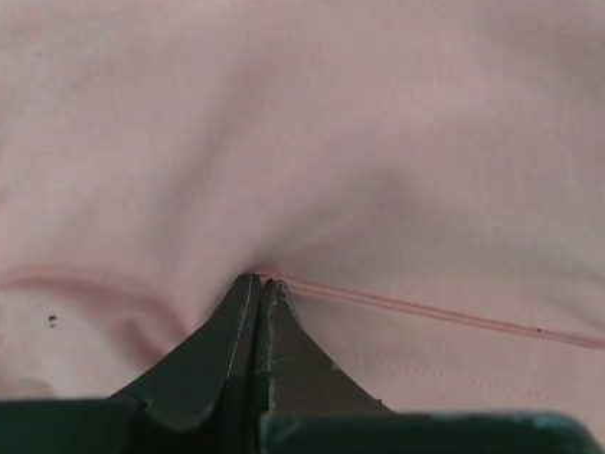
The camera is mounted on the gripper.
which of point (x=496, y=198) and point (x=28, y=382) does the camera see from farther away point (x=28, y=382)
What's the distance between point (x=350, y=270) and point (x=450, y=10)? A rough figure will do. 3in
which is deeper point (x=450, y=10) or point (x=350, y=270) point (x=350, y=270)
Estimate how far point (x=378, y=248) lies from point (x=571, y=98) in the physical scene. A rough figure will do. 2in
